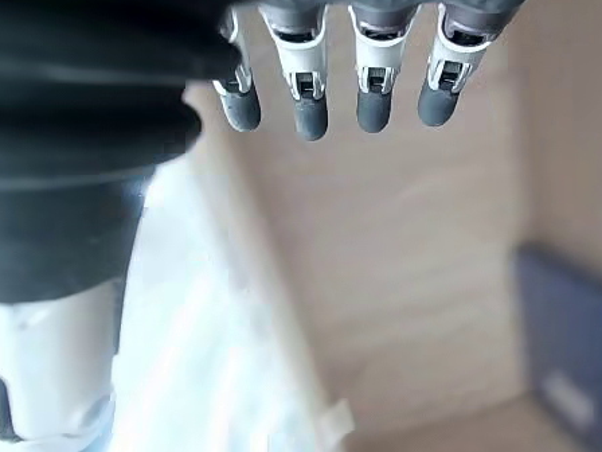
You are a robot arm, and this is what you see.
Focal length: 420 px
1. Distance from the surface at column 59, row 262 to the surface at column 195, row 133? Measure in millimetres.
Approx. 28 millimeters
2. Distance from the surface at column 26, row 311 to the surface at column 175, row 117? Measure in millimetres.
Approx. 38 millimeters
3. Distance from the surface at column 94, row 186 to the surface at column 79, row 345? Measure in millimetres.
Approx. 30 millimeters
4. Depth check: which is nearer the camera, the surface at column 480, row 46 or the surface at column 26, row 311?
The surface at column 26, row 311
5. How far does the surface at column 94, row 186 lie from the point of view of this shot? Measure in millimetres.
Approx. 59 millimeters
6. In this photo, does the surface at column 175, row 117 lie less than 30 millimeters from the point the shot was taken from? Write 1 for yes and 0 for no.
0
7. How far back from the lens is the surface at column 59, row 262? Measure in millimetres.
Approx. 63 millimeters
